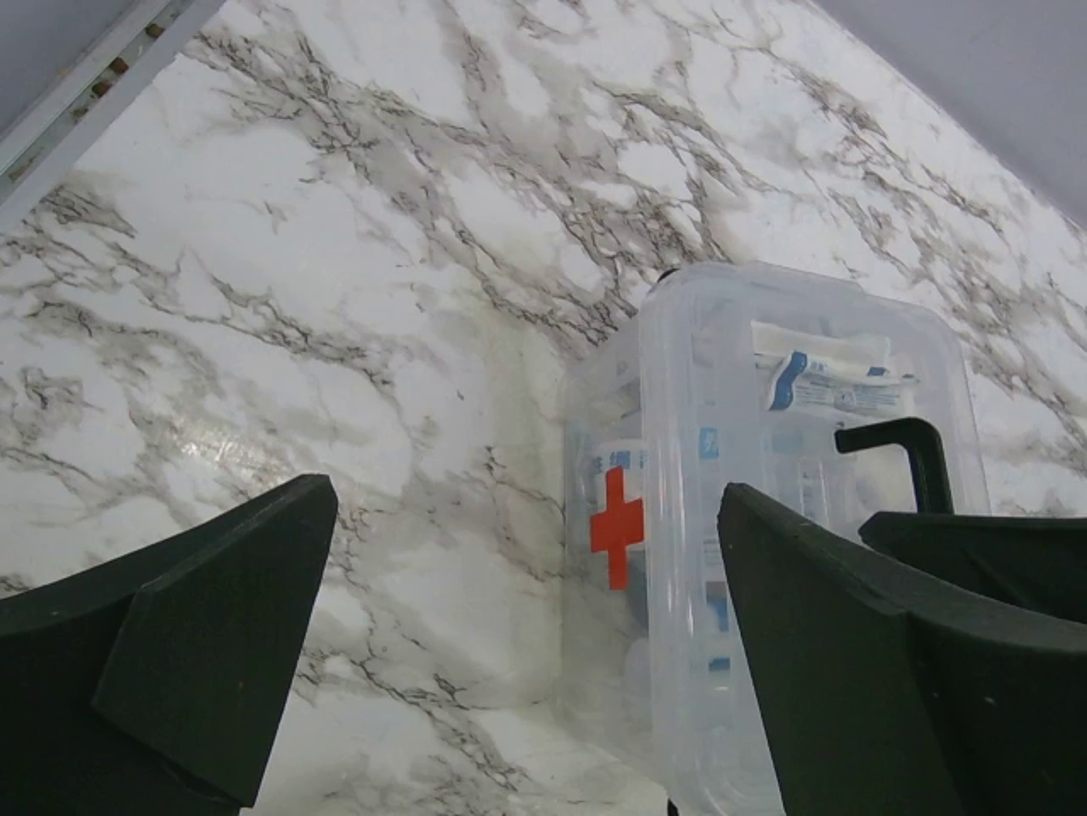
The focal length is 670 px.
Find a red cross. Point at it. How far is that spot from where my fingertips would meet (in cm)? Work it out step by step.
Where the fingertips would meet: pixel (519, 500), depth ≈ 14.9 cm
Red cross: pixel (613, 527), depth ≈ 31.2 cm
Ahead = object depth − fingertip depth = 31.2 − 14.9 = 16.3 cm
Right of the fingertips ≈ 3.7 cm
Down from the fingertips ≈ 3.4 cm
Distance = √(ahead² + right² + down²) = √(16.3² + 3.7² + 3.4²) = 17.1 cm
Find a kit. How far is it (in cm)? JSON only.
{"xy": [797, 493], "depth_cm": 29.3}
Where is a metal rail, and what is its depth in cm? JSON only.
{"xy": [84, 85], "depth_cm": 34.6}
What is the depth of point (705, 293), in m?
0.28
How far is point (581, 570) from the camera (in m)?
0.36
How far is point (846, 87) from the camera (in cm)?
55.5
